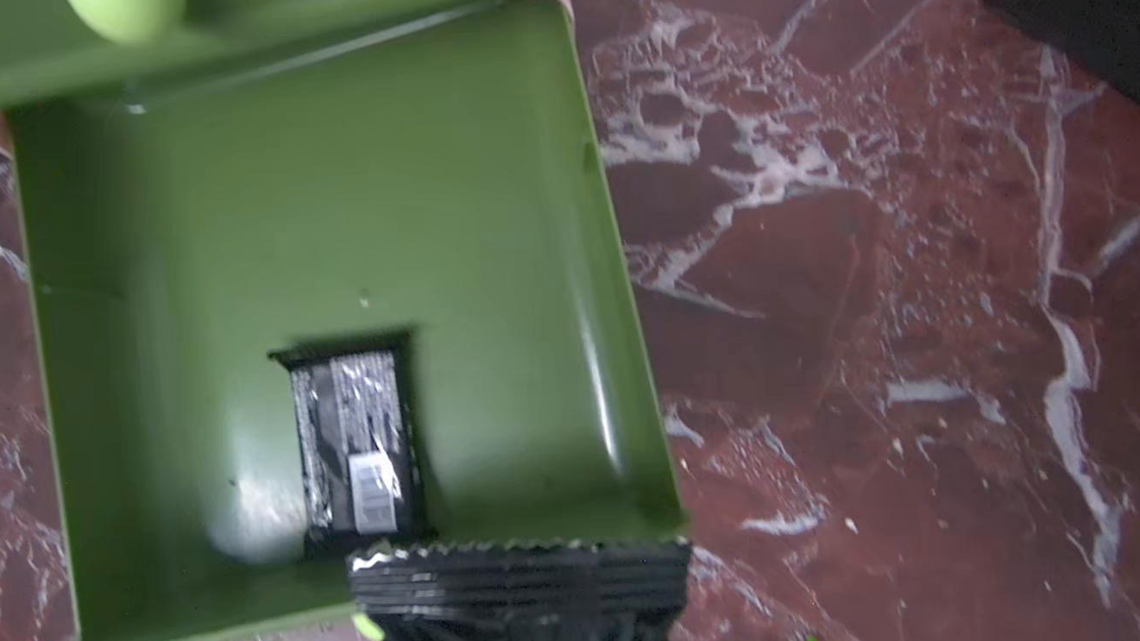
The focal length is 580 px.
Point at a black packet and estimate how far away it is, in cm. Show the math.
Pixel: (359, 455)
Edge pixels: (300, 455), (413, 432)
Size in the image = √((413 - 300)² + (455 - 432)²) = 115 px
True size ≈ 4.3 cm
Distance = focal length × true size / size in the image = 580 × 4.3 / 115 = 21.7 cm
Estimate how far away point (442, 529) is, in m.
0.22
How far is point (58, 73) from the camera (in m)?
0.16
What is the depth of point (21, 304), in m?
0.34
